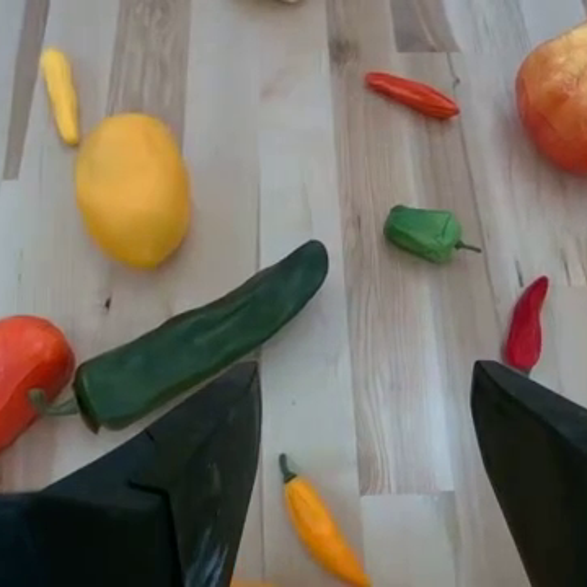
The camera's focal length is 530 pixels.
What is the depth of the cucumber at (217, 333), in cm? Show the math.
True size ~ 12.0 cm
Endpoints: (81, 407), (327, 275)
Size in pixels = sqrt((327 - 81)**2 + (407 - 275)**2) = 279 px
Depth = focal length * true size / size in pixels = 530 * 12.0 / 279 = 22.8 cm
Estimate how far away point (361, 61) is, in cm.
33.1
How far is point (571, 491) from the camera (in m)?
0.071
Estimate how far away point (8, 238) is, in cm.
27.7
